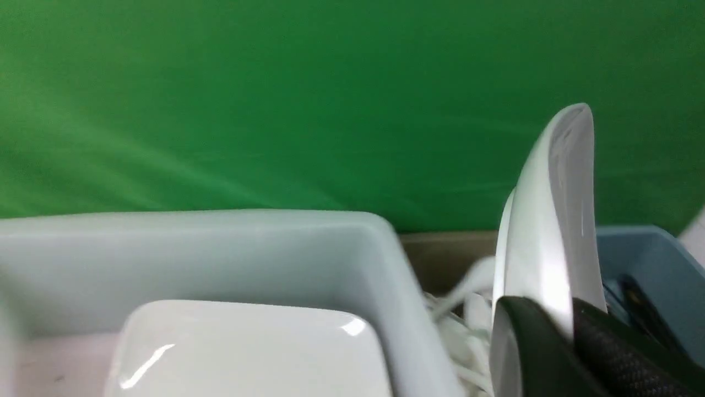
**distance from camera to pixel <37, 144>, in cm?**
39.0 cm or so.

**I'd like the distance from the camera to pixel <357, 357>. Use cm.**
About 46.1 cm from the camera.

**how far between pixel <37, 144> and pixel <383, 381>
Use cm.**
Roughly 34.7 cm.

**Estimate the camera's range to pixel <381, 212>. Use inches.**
About 21.2 in from the camera.

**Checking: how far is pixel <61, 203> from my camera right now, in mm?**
The camera is 433 mm from pixel <61, 203>.

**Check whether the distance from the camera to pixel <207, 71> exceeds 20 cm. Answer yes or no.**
Yes.

